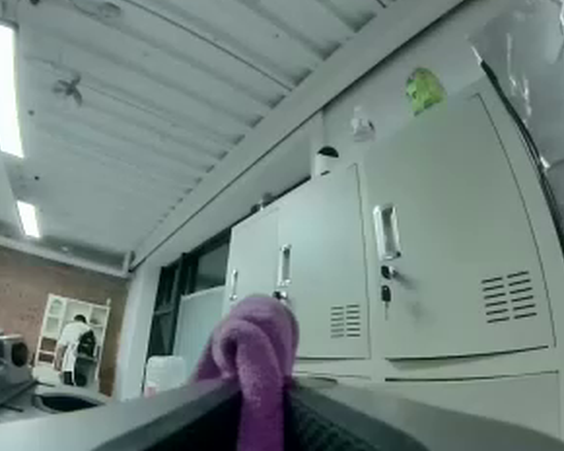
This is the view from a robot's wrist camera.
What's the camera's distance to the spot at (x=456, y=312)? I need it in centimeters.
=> Estimated at 37.7 centimeters.
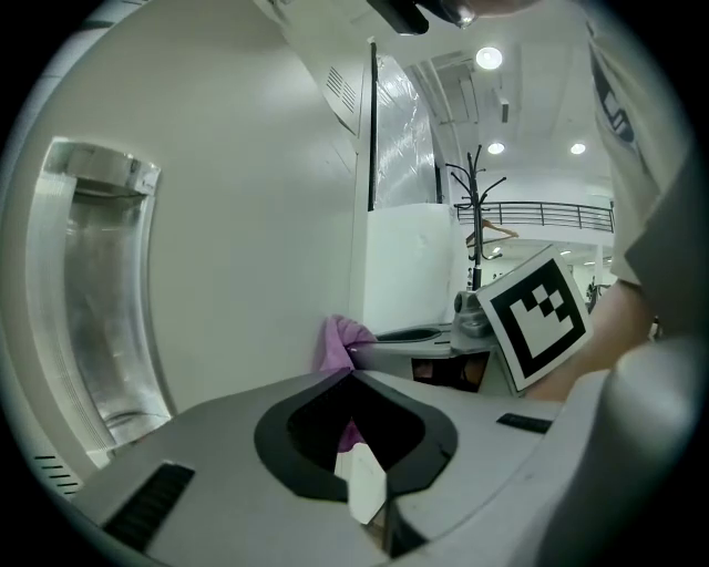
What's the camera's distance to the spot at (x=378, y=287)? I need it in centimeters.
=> Estimated at 23.5 centimeters.
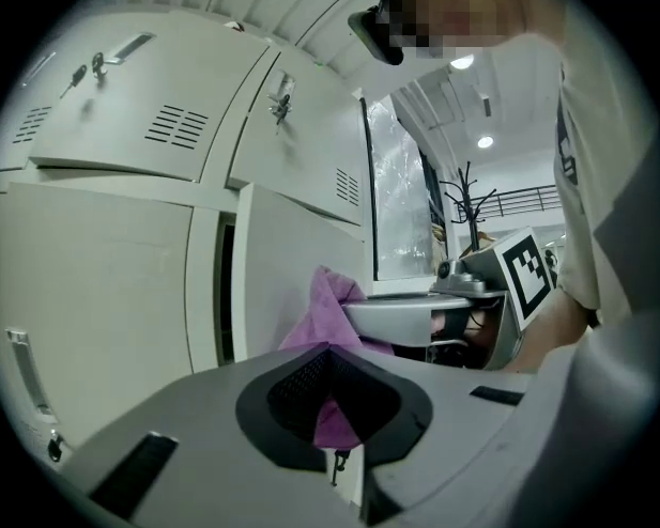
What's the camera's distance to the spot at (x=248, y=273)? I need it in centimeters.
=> Estimated at 10.7 centimeters.
